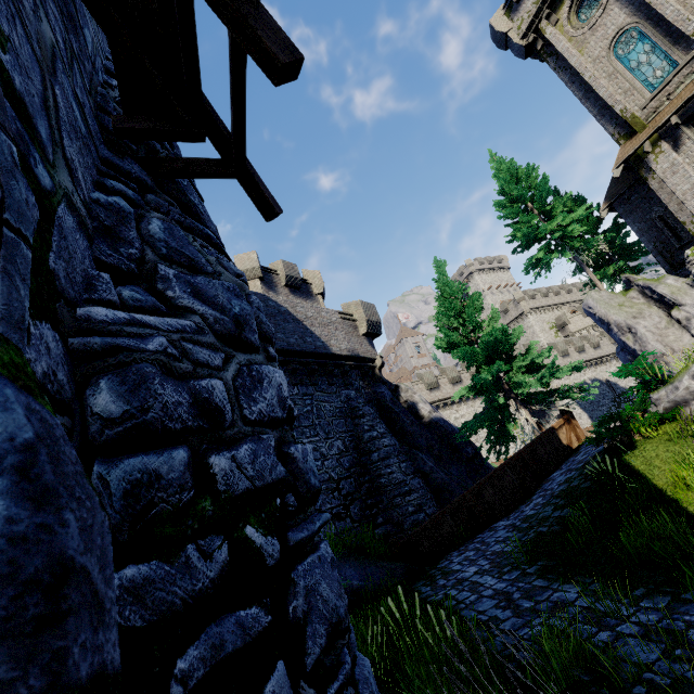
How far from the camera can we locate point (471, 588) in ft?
22.8

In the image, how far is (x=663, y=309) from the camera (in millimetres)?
16734

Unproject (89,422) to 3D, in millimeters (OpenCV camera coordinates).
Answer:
(-929, 272, 1252)

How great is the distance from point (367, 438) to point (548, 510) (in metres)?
6.85

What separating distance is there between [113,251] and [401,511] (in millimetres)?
13013

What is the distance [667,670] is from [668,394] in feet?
24.6

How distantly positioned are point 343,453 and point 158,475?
41.6 ft

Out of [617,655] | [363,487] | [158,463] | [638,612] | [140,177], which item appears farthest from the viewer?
[363,487]

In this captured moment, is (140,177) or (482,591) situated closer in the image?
(140,177)

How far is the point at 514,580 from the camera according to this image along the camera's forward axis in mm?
6543

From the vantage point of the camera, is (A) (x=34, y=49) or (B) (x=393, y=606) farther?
(B) (x=393, y=606)

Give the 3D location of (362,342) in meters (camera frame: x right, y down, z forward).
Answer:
(0.80, -0.25, 17.55)

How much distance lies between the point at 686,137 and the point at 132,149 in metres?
23.7

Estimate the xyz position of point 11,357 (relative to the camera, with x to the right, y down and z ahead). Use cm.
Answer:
(-76, 2, 79)

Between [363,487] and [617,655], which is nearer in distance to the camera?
[617,655]

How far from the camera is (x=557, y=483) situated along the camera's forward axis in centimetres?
1041

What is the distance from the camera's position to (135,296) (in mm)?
1832

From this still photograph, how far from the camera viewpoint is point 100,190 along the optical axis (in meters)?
2.21

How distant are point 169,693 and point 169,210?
9.68 ft

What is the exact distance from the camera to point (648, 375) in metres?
9.81

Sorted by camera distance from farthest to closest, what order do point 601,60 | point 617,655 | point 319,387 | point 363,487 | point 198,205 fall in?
point 601,60 → point 319,387 → point 363,487 → point 617,655 → point 198,205

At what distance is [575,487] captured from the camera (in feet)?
29.9

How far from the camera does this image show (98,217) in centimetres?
197
